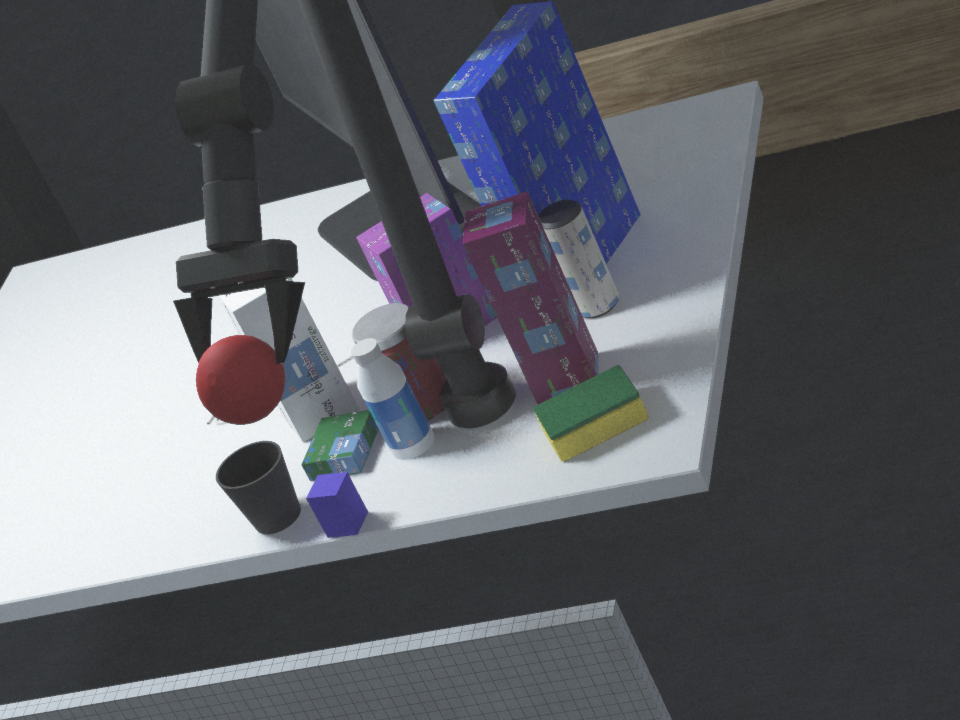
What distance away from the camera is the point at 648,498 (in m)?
2.340

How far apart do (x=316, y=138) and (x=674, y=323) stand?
2260 mm

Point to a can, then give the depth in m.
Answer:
(579,257), 2.555 m

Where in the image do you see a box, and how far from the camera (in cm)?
[530, 295], 242.6 cm

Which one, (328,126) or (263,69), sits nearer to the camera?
(328,126)

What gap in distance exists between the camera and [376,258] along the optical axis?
260.5 centimetres

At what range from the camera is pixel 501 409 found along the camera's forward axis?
8.231ft

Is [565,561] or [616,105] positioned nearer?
[565,561]

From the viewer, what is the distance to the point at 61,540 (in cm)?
265.7

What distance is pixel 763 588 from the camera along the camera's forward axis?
120.56 inches

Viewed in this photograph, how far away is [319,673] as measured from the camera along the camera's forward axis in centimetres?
203.9

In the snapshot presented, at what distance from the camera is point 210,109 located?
80.33 inches

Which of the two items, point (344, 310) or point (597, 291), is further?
point (344, 310)

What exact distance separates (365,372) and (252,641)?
1039 millimetres

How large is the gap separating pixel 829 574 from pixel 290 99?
0.962 metres

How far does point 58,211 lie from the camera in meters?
3.943

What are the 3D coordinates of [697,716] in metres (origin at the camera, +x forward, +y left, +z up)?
(2.915, -0.276, -0.453)

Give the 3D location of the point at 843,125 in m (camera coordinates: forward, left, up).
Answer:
(3.888, -0.616, 0.397)

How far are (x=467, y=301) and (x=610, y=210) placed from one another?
11.77 inches
